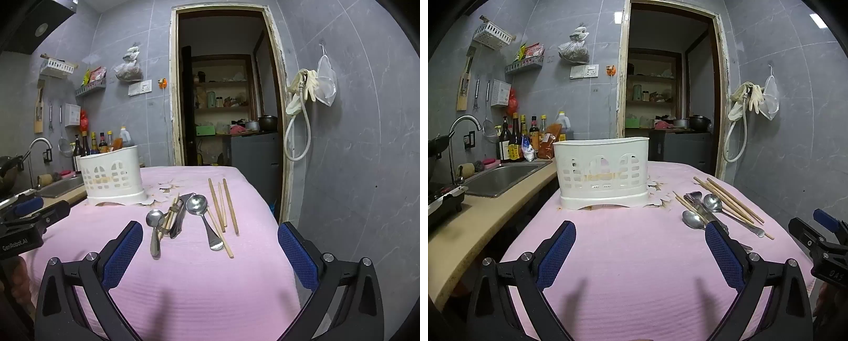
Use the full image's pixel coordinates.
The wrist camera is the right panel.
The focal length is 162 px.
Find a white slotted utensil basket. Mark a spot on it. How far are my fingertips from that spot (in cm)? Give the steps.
Where the fingertips would meet: pixel (638, 219), depth ≈ 13.1 cm
White slotted utensil basket: pixel (601, 170), depth ≈ 27.7 cm
Forward = object depth − fingertip depth = 27.7 − 13.1 = 14.6 cm
Right of the fingertips ≈ -6.6 cm
Down from the fingertips ≈ -4.6 cm
Straight-line distance = √(forward² + right² + down²) = √(14.6² + (-6.6)² + (-4.6)²) = 16.7 cm
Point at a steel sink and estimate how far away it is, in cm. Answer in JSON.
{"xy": [501, 178], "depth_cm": 59.2}
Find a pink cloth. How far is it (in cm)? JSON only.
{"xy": [633, 262], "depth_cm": 17.0}
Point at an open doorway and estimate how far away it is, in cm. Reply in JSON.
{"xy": [664, 91], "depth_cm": 208.0}
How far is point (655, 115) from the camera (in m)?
2.158
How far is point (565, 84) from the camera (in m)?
0.773
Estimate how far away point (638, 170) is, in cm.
29.9
